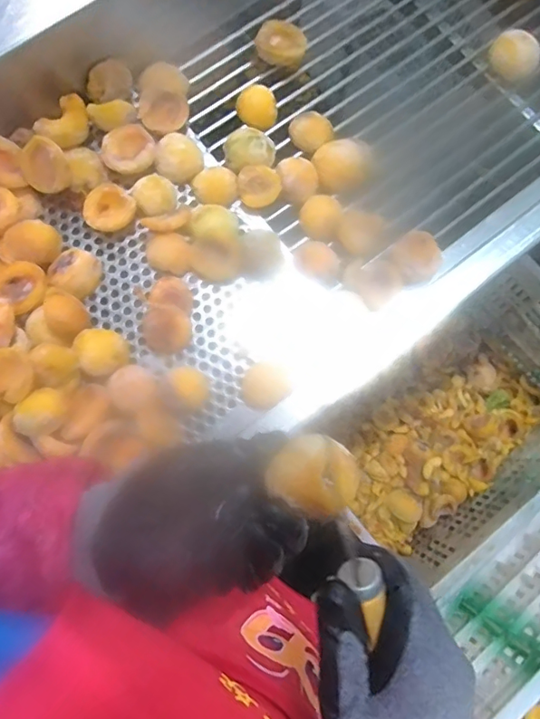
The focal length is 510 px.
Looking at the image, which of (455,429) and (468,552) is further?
(455,429)

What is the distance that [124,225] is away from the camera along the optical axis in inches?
23.77

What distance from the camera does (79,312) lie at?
1.839 feet

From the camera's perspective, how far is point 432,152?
2.158 ft

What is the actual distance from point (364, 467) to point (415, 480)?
102mm

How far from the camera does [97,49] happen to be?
1.954 ft

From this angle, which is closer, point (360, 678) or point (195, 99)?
point (360, 678)

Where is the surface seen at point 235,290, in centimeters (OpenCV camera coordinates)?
(-4.2, -8.4, 61.1)

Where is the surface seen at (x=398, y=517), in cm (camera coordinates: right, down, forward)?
(25.6, 31.6, 101.0)

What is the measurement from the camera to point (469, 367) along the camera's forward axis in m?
1.132

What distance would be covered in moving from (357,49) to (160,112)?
0.287 metres

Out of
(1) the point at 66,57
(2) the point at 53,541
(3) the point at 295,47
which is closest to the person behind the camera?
(2) the point at 53,541

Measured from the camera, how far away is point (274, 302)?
0.602 m

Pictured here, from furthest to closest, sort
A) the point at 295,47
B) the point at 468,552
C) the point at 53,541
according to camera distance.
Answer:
the point at 468,552 → the point at 295,47 → the point at 53,541

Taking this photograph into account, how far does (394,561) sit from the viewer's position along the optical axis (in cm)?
27.3

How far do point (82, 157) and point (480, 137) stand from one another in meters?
0.508

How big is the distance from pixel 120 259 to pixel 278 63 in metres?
0.337

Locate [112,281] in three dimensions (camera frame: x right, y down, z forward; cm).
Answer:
(-18.7, -9.3, 60.1)

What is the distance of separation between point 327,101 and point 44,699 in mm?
701

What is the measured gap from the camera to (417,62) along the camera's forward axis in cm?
69.3

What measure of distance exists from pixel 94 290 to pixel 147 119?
22.3cm

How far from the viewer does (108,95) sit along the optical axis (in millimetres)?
605

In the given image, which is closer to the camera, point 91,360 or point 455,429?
point 91,360
